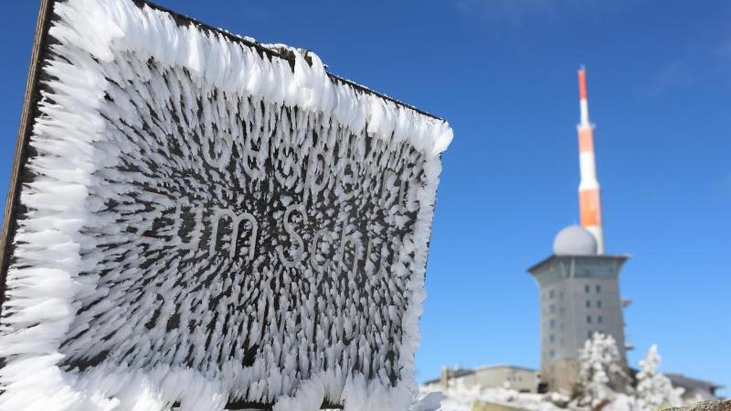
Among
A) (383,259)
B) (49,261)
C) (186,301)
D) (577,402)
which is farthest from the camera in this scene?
(577,402)

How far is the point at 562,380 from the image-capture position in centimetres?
2347

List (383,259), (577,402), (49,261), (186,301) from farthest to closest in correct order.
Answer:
(577,402) → (383,259) → (186,301) → (49,261)

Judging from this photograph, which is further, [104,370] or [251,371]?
[251,371]

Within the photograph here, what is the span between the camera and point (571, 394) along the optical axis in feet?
67.1

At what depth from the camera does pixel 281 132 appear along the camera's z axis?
5.10ft

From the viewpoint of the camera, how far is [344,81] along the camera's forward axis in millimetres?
1759

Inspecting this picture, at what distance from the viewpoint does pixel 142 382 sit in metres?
1.24

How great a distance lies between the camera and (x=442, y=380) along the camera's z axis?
16.8 meters

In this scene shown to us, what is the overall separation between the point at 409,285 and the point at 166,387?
88 centimetres

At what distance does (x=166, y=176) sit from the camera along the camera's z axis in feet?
4.39

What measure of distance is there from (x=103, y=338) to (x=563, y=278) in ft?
80.6

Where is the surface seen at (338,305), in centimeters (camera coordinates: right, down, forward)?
(-7, 27, 170)

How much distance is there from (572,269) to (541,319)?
11.2 feet

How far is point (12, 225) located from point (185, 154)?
373 millimetres

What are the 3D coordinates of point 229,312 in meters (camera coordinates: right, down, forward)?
(-0.31, 0.25, 1.44)

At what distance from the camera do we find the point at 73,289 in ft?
3.81

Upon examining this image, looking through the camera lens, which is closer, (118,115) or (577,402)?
(118,115)

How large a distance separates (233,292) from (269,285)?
0.10m

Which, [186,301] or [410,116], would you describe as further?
[410,116]

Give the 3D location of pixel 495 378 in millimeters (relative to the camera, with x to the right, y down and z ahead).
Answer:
(4469, 5927, 21531)

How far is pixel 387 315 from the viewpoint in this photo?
1.87 m

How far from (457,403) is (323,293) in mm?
5024
